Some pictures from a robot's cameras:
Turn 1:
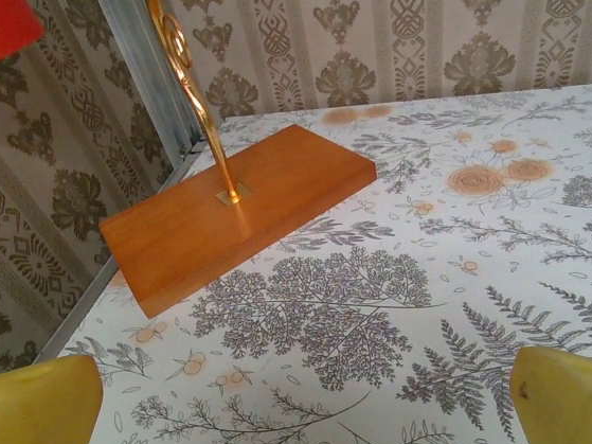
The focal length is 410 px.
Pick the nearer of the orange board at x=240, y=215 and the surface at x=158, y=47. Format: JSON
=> {"value": "orange board at x=240, y=215"}
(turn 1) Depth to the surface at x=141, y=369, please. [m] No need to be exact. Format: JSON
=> {"value_m": 0.25}
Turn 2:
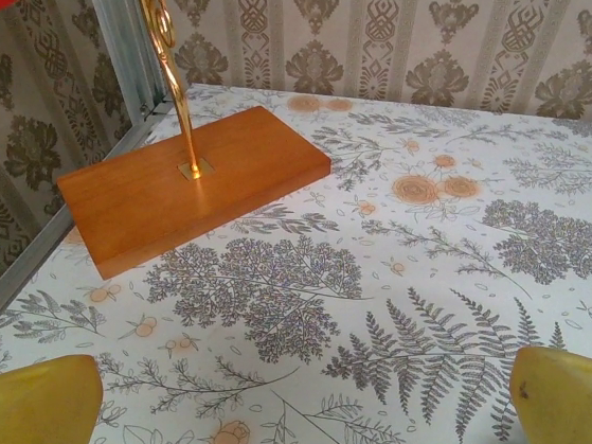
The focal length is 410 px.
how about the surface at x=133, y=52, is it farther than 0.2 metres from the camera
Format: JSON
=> {"value": true}
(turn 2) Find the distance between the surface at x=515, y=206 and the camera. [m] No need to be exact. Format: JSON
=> {"value_m": 0.35}
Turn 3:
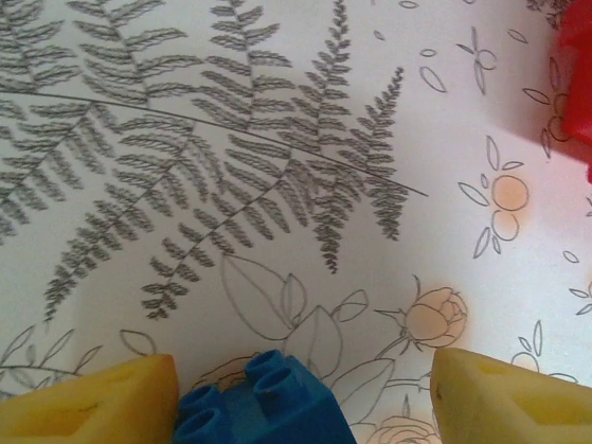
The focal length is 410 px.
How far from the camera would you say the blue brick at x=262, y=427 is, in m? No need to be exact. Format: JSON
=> {"value_m": 0.07}
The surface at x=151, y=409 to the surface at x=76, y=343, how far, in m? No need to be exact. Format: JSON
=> {"value_m": 0.03}
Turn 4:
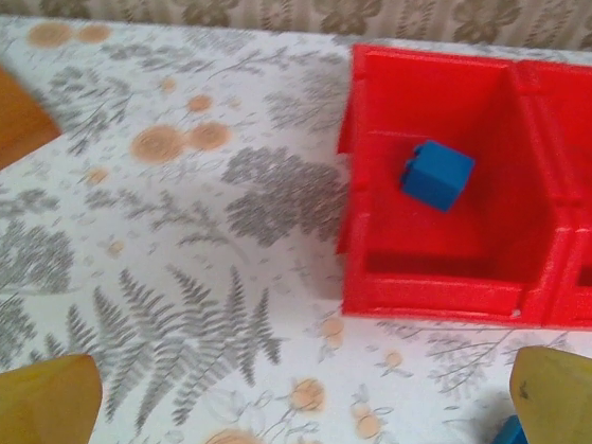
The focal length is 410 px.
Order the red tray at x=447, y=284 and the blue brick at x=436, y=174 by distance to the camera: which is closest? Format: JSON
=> {"value": "red tray"}
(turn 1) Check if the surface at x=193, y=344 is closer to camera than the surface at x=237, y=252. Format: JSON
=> {"value": true}
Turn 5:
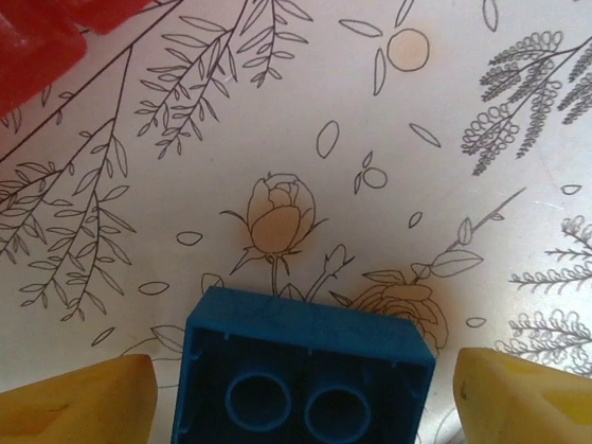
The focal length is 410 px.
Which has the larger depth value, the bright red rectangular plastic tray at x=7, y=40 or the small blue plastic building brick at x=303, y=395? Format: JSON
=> {"value": "small blue plastic building brick"}
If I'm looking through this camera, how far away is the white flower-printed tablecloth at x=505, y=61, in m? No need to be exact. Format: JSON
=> {"value_m": 0.09}
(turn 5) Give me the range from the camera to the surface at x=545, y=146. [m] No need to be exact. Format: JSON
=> {"value_m": 0.09}
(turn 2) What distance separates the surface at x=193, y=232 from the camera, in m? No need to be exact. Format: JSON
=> {"value_m": 0.33}
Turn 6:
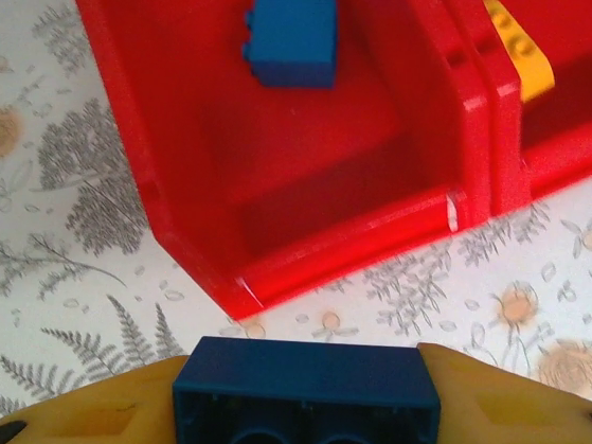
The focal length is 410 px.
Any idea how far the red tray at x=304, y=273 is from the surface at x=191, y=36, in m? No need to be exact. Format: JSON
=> {"value_m": 0.15}
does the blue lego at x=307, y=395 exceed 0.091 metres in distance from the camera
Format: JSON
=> {"value": false}
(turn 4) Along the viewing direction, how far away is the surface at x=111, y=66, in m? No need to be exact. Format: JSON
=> {"value_m": 0.38}
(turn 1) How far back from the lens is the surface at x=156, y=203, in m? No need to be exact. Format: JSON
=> {"value_m": 0.36}
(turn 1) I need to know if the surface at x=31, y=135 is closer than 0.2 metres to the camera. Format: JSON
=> {"value": false}
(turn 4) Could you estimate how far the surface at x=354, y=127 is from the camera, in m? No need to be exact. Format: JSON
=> {"value_m": 0.25}
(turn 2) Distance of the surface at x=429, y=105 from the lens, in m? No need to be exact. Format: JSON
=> {"value_m": 0.47}
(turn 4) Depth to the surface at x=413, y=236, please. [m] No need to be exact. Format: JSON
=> {"value_m": 0.30}
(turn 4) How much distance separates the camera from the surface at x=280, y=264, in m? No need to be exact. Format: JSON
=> {"value_m": 0.29}
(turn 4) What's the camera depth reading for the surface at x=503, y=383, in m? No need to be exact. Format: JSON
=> {"value_m": 0.25}
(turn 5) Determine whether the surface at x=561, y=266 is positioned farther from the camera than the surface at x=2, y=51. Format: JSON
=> {"value": true}
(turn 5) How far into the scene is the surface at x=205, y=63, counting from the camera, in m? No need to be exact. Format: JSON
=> {"value_m": 0.09}
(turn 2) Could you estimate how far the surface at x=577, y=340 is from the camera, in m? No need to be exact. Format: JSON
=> {"value_m": 0.26}
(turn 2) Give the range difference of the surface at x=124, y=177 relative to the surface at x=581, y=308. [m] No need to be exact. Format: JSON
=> {"value_m": 0.08}
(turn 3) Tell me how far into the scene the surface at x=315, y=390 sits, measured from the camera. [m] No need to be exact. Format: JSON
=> {"value_m": 0.08}
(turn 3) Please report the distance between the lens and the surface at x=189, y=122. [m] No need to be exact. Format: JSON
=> {"value_m": 0.10}
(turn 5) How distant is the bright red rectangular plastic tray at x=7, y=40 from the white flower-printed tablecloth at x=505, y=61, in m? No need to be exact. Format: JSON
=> {"value_m": 0.09}
